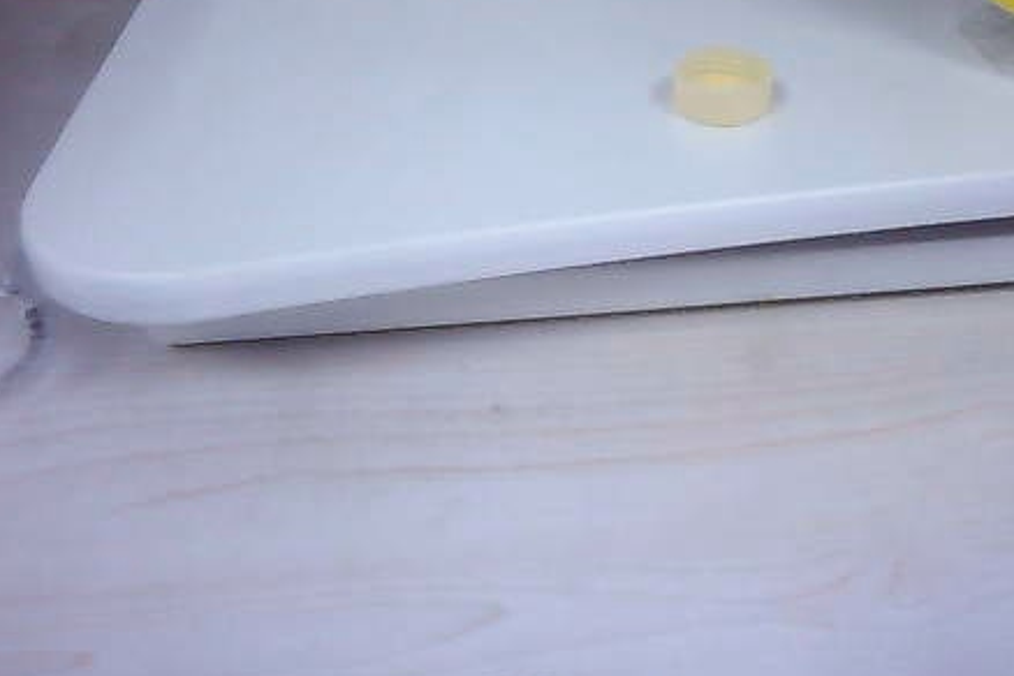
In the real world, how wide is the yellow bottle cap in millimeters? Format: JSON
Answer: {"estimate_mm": 32}
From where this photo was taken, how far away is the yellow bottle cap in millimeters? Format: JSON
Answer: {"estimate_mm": 345}
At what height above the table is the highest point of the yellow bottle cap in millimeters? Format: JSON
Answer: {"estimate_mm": 70}
